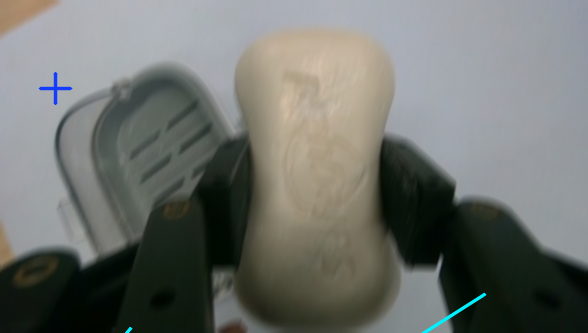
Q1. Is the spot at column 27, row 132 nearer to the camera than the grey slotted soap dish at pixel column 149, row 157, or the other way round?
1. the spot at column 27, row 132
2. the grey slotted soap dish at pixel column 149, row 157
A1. 2

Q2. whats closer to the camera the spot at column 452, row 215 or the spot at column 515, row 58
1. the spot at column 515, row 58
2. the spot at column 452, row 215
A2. 2

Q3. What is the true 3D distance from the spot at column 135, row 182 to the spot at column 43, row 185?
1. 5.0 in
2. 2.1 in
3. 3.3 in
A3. 3

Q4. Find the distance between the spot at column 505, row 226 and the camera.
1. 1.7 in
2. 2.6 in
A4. 2

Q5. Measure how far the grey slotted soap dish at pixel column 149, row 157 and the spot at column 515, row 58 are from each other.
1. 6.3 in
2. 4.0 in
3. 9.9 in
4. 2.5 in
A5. 3

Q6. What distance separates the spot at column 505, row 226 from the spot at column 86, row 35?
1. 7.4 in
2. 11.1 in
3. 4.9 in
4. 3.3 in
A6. 2

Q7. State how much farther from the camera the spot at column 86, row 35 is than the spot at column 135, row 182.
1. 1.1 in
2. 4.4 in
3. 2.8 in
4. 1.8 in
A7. 4

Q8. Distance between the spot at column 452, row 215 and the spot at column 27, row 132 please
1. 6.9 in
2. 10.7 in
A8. 2

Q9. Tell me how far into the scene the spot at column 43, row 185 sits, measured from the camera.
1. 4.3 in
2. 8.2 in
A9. 2

